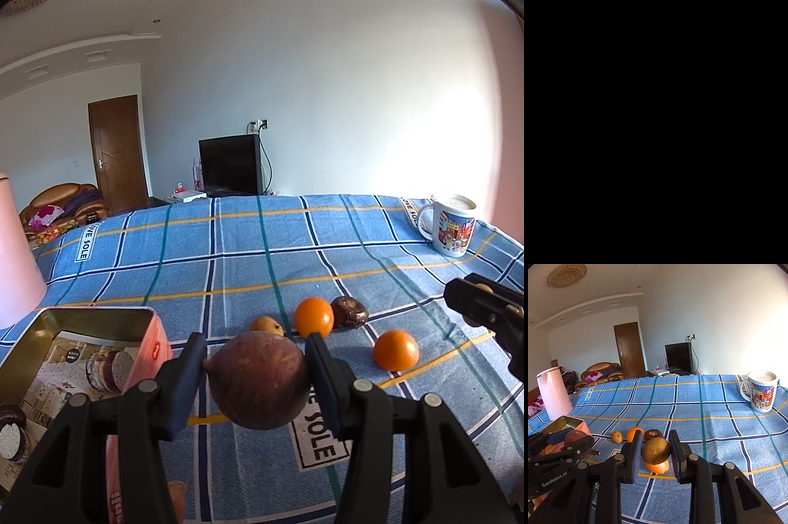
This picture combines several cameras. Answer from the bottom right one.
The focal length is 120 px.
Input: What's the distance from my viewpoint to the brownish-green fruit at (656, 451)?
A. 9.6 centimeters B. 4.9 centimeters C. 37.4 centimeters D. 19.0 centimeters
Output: A
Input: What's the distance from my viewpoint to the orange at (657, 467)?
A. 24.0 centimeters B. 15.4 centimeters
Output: B
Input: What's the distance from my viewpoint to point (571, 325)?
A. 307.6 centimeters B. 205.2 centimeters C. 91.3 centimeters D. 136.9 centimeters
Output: A
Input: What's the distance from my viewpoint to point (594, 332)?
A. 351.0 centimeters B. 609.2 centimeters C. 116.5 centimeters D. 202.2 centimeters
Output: A
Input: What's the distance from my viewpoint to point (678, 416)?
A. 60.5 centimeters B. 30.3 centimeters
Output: B
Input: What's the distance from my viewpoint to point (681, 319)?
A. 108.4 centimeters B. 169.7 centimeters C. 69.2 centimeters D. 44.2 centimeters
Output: B
